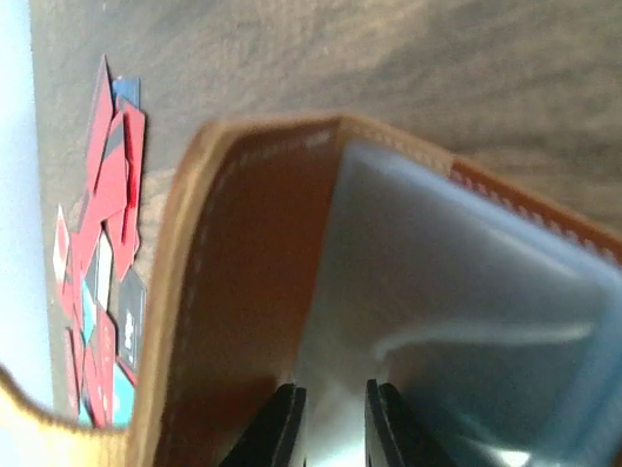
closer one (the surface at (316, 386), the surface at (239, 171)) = surface at (239, 171)
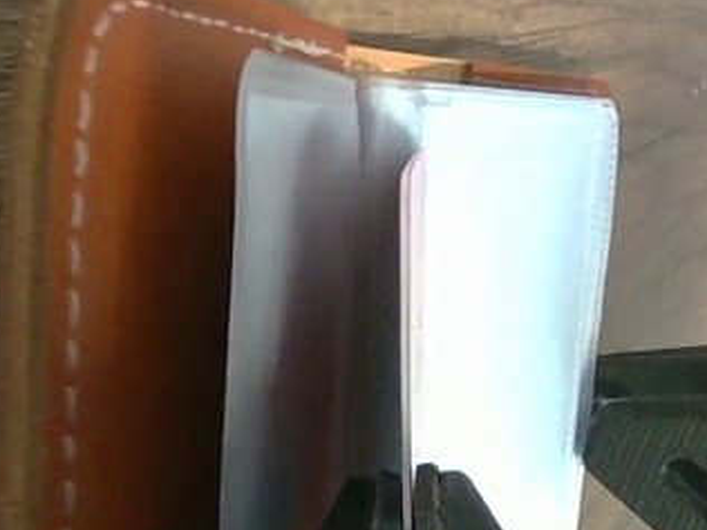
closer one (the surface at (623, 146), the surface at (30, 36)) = surface at (30, 36)
